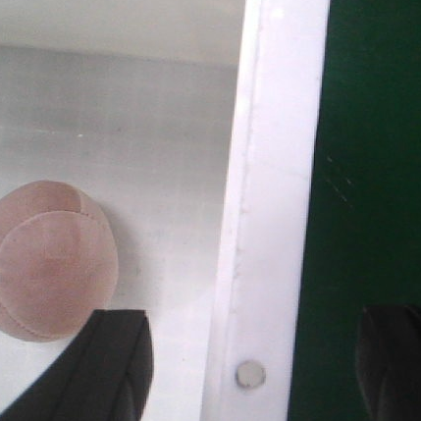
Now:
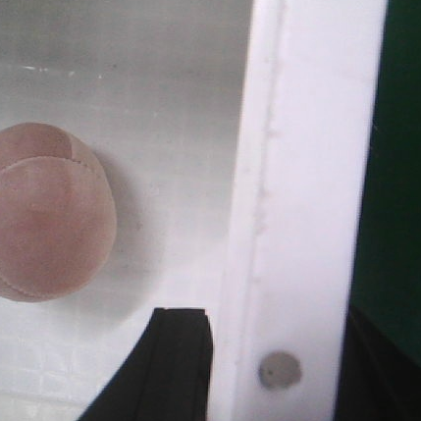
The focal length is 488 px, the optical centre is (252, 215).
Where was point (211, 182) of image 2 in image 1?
[203, 230]
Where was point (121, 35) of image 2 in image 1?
[124, 104]
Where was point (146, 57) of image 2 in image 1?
[147, 122]
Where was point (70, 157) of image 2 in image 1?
[79, 211]
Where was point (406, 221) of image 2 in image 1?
[379, 264]
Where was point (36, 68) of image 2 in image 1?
[49, 131]
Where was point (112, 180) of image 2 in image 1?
[114, 229]
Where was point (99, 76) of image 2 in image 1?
[105, 138]
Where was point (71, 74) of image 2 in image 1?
[79, 136]
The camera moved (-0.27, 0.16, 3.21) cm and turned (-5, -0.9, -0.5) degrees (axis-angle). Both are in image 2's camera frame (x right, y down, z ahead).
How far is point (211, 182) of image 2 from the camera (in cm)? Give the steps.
Match in image 1: (203, 230)
Lens distortion: small
Corrected for the turn = (203, 230) rotated by (5, 0.9, 0.5) degrees = (211, 187)
Disparity in y = 187 - 182 = 5 px, too small to triangulate
Estimated depth ~ 27.4 cm
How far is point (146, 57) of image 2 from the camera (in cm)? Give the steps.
Match in image 1: (147, 122)
Lens distortion: small
Corrected for the turn = (147, 122) rotated by (5, 0.9, 0.5) degrees = (154, 76)
Disparity in y = 76 - 57 = 19 px
Pixels from centre = 76 - 215 = -139 px
Depth = (focal length * move down - pixels from centre * move ahead) / disparity = (488 * 0.16 - (-139) * 3.21) / 19 = (78.08 - (-446.19)) / 19 = 524.27 / 19 = 27.6 cm
